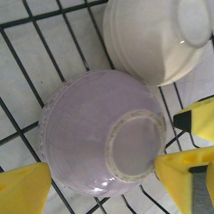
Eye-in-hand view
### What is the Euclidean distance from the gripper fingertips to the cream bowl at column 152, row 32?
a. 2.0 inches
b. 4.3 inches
b

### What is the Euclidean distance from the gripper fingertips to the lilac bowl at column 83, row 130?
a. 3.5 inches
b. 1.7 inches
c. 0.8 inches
b

